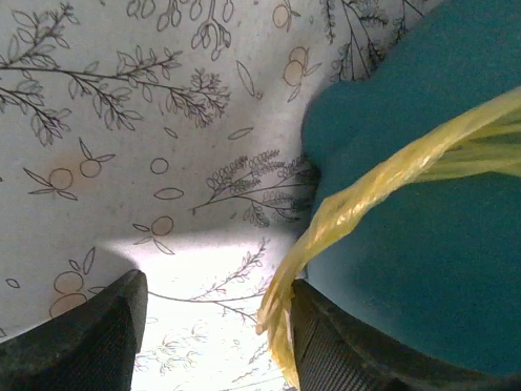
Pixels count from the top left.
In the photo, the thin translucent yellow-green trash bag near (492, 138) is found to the right of the gripper.
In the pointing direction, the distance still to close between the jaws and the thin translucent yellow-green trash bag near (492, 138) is 0.008 metres.
